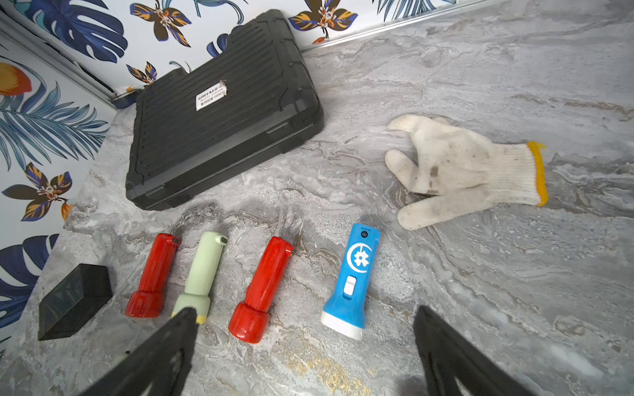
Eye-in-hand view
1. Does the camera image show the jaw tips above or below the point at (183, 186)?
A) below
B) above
A
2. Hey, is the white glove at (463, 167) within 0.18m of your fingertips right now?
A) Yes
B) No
B
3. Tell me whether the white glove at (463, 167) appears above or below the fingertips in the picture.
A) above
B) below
A
